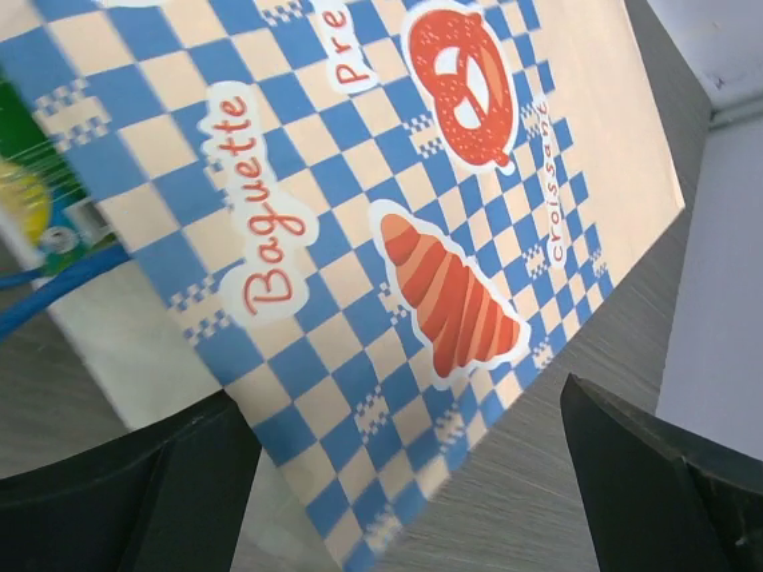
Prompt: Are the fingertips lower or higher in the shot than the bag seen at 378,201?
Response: Lower

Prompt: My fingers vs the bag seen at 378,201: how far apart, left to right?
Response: Left 0.009 meters

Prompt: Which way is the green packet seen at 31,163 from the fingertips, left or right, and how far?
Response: Left 0.166 meters

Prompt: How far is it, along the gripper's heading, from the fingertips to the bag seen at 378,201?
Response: 0.038 meters

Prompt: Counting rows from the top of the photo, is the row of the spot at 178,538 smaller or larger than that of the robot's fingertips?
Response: Larger

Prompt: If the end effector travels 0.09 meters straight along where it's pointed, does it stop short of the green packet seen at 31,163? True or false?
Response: True

